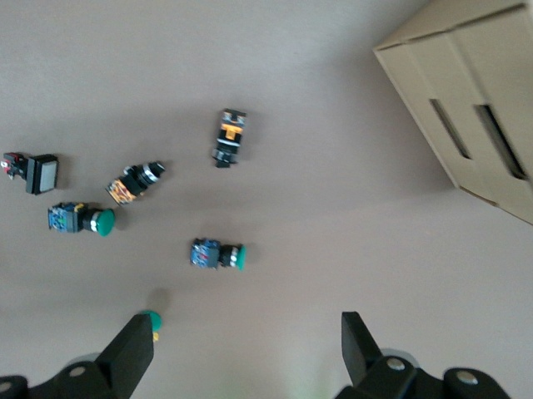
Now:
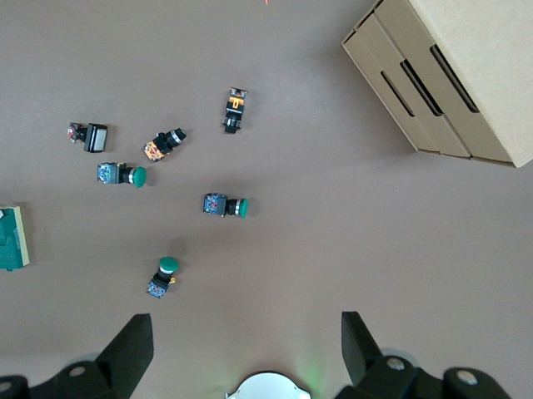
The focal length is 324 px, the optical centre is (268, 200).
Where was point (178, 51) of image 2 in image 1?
[149, 57]
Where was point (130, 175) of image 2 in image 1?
[92, 222]
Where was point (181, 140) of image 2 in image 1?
[157, 177]
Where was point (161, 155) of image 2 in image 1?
[132, 197]
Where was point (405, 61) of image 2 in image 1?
[486, 105]
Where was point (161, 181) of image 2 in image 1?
[135, 224]
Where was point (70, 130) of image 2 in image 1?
[4, 164]
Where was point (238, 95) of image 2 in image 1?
[234, 121]
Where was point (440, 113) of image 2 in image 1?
[524, 177]
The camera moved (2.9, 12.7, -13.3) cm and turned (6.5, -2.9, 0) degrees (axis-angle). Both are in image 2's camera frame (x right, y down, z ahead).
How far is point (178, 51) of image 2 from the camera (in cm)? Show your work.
In image 1: (149, 57)
Lens distortion: small
Corrected for the turn = (149, 57) rotated by (-6.5, 2.9, 0) degrees = (172, 101)
Disparity in y = 101 - 51 = 50 px
Pixels from centre = 101 - 200 = -99 px
Depth = (focal length × move down - pixels from centre × move ahead) / disparity = (324 × 12.7 - (-99) × (-13.3)) / 50 = (4114.8 - 1316.7) / 50 = 2798.1 / 50 = 56.0 cm
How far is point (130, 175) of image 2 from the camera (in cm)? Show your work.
In image 1: (92, 222)
Lens distortion: small
Corrected for the turn = (92, 222) rotated by (-6.5, 2.9, 0) degrees = (110, 258)
Disparity in y = 258 - 175 = 83 px
Pixels from centre = 258 - 200 = 58 px
Depth = (focal length × move down - pixels from centre × move ahead) / disparity = (324 × 12.7 - 58 × (-13.3)) / 83 = (4114.8 - (-771.4)) / 83 = 4886.2 / 83 = 58.9 cm
